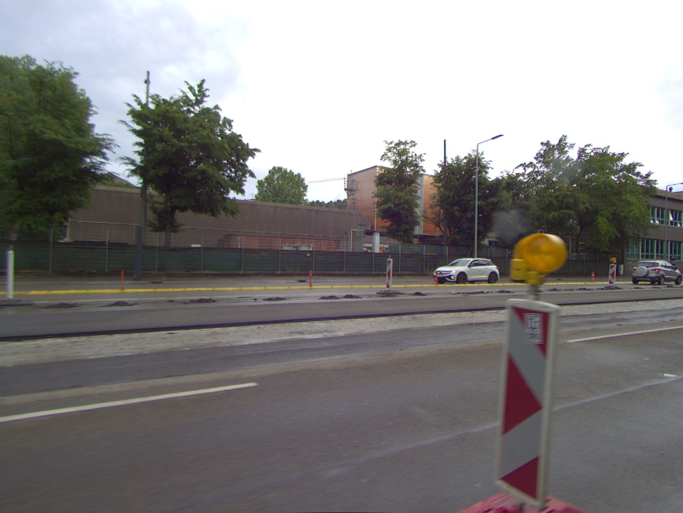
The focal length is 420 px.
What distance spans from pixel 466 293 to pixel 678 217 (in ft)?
193

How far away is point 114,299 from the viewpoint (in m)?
11.7

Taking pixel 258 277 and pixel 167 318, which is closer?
pixel 167 318

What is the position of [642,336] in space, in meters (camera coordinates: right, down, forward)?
(5.98, 1.53, 8.30)

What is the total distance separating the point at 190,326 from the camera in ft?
26.9

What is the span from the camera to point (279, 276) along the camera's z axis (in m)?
23.9

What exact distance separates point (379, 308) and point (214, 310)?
163 inches

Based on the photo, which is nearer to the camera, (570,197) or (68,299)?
(68,299)

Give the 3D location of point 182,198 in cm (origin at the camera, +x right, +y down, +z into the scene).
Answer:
(-876, -308, 2329)

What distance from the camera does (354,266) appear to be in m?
31.1

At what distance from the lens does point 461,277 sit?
78.4 feet

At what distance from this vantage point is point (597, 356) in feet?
21.5

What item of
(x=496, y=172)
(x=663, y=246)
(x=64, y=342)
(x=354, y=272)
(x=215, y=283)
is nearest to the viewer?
(x=64, y=342)

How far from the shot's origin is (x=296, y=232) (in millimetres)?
50490

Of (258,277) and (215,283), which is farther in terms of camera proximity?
(258,277)

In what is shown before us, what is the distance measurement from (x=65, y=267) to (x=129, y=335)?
1807 centimetres

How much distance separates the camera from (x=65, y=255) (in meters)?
22.1

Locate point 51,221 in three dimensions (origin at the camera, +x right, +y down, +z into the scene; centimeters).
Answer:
(-1502, -172, 2184)

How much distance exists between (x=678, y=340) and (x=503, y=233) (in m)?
33.8

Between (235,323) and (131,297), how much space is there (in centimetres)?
506

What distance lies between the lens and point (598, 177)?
138 ft

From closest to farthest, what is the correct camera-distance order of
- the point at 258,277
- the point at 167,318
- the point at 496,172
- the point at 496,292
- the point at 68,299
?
the point at 167,318 → the point at 68,299 → the point at 496,292 → the point at 258,277 → the point at 496,172

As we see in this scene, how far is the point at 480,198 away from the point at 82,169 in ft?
91.7
